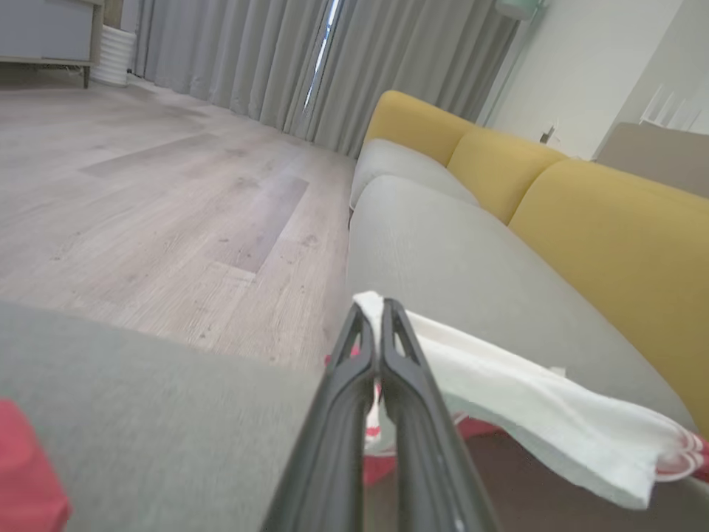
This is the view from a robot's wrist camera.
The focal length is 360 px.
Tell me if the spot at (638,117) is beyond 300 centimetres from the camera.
No
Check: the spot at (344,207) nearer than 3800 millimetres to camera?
Yes
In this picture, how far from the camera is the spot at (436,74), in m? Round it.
Maybe 3.14 metres.
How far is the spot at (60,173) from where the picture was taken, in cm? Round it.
About 123 centimetres from the camera.
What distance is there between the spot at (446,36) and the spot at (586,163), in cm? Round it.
Close to 235 centimetres.
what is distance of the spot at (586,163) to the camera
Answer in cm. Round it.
It's roughly 126 centimetres from the lens.
